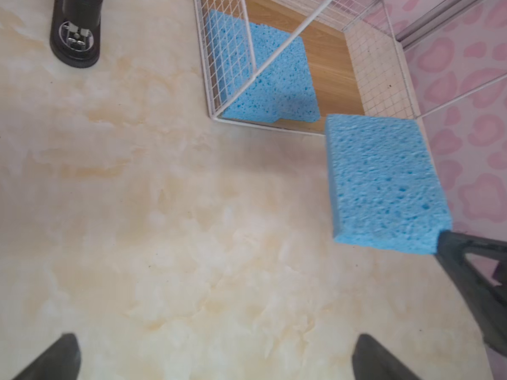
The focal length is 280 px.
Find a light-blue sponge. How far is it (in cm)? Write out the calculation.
Pixel: (389, 203)
Opposite edges: (330, 188), (438, 180)
Apparent size = sqrt((438 - 330)**2 + (188 - 180)**2) = 108 px
True size ~ 7.8 cm
Distance from the camera = focal length * true size / apparent size = 280 * 7.8 / 108 = 20.2 cm
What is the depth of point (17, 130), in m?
0.226
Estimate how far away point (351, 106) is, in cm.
45.6
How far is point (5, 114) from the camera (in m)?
0.224
